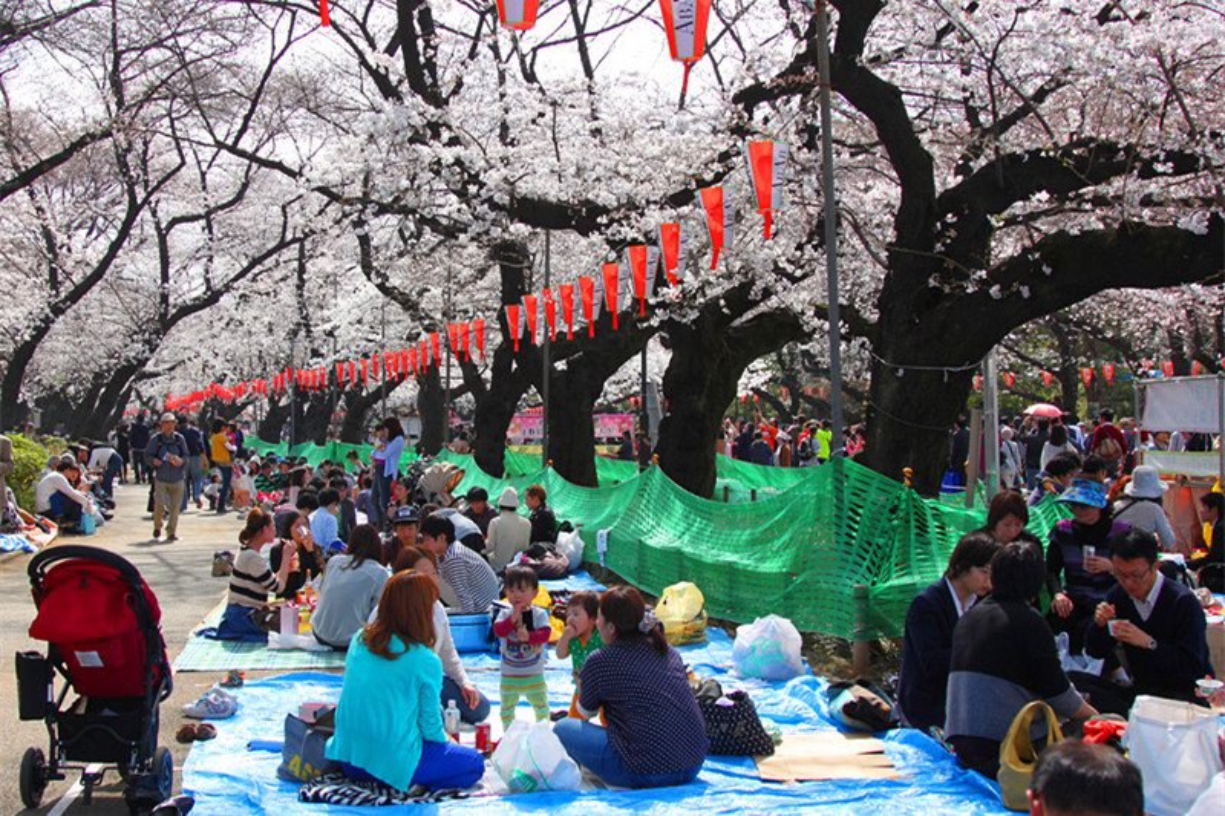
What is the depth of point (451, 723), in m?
6.375
